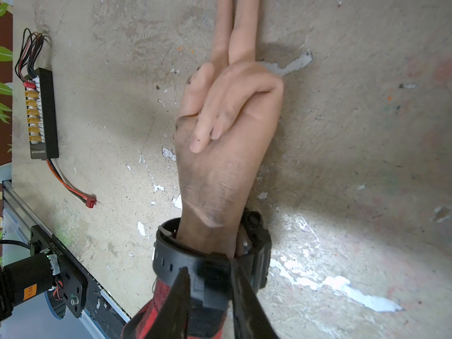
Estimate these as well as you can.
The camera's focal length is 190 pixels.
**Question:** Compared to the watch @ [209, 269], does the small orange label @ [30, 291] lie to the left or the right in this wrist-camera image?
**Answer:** left

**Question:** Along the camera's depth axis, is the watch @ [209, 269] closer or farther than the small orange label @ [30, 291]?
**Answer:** closer

